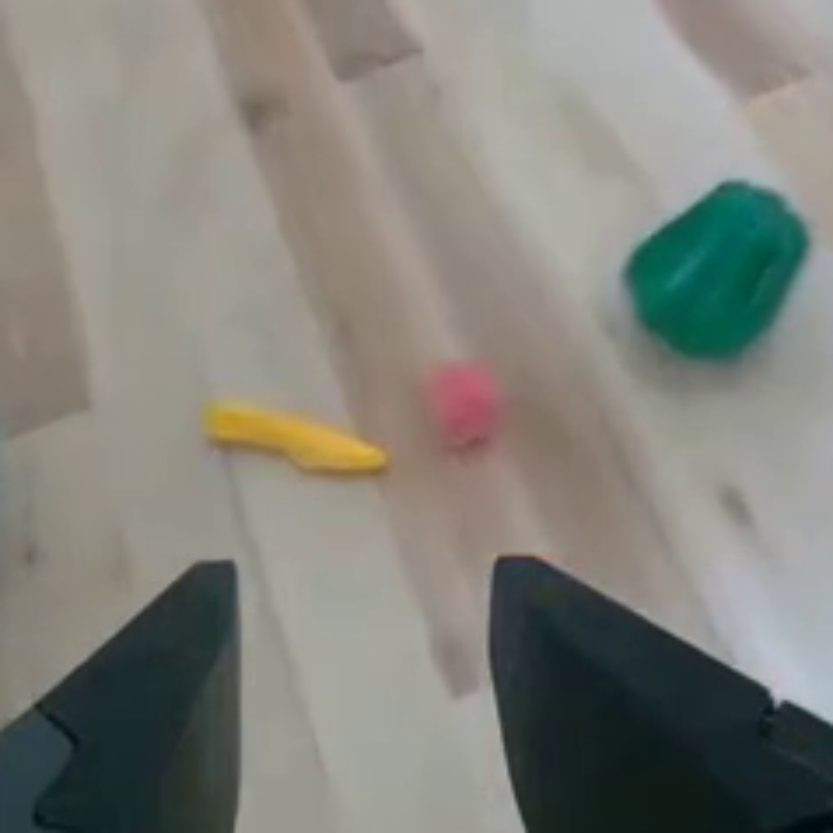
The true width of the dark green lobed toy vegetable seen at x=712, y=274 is 5.4 centimeters.
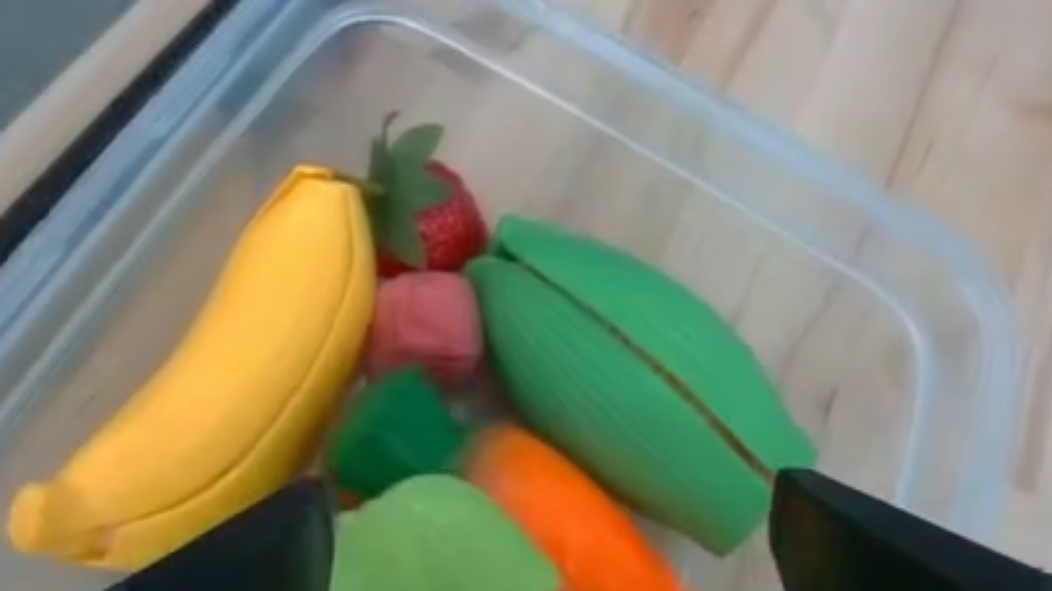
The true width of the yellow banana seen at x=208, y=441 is 3.3 centimeters.
